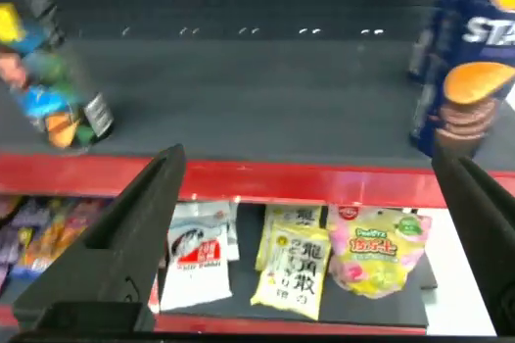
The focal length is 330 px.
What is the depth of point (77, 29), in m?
0.557
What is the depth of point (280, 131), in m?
0.351
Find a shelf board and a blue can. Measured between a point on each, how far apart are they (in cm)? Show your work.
Shelf board: at (263, 98), depth ≈ 40.5 cm
Blue can: at (475, 70), depth ≈ 24.5 cm
Difference across the image ≈ 17.0 cm
Depth difference = 40.5 − 24.5 = 16.0 cm
Total distance = √(difference across the image² + depth difference²) = √(17.0² + 16.0²) = 23.3 cm
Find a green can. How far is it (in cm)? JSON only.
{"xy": [55, 83], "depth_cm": 27.3}
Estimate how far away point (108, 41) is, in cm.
56.2
